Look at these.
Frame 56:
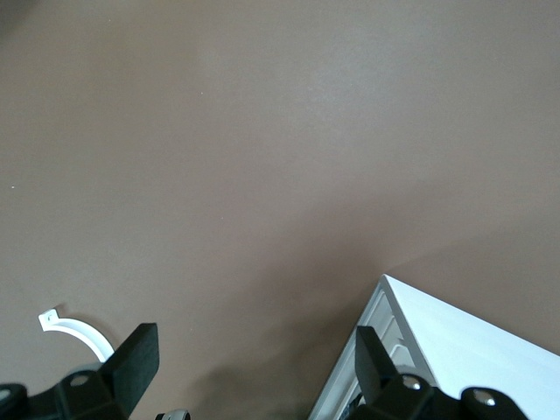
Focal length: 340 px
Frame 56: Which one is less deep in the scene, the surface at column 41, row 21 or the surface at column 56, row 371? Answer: The surface at column 41, row 21
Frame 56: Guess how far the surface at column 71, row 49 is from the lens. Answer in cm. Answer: 45.7 cm
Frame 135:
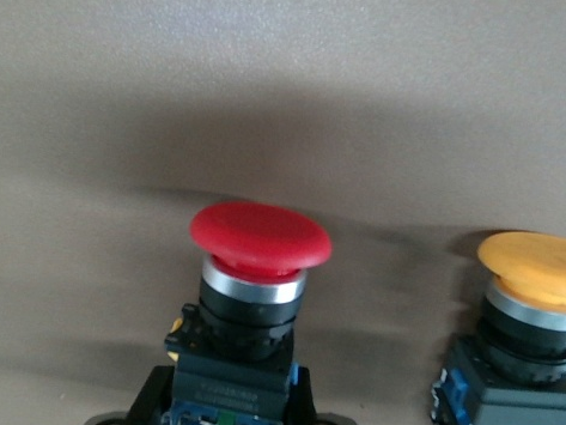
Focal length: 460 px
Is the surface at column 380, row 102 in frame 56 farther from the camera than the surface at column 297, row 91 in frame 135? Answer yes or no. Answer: Yes
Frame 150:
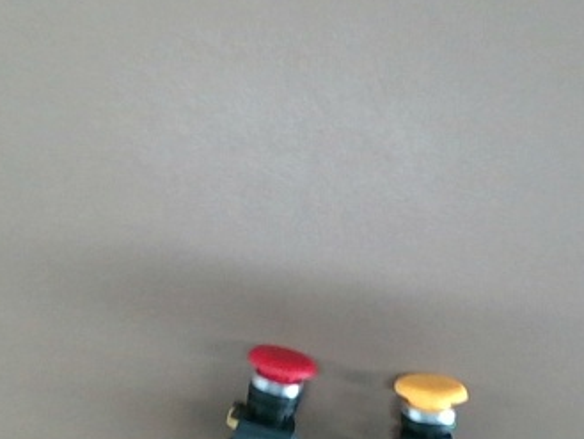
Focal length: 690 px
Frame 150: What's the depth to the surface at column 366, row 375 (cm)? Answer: 38.8 cm
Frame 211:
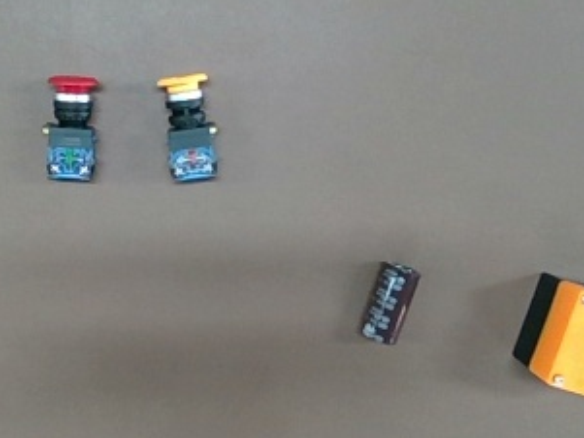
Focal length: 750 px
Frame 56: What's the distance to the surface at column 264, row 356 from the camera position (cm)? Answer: 49.0 cm
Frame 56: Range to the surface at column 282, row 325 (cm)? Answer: 47.8 cm
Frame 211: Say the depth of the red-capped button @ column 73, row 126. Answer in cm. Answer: 55.3 cm
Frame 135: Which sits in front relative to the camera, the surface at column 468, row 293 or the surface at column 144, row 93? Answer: The surface at column 144, row 93
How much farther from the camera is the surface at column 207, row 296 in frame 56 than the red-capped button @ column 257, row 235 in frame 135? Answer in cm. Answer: 36.6 cm
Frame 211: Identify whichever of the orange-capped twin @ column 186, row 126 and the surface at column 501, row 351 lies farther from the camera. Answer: The surface at column 501, row 351
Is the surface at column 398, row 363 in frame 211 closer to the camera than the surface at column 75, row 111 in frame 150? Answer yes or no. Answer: No
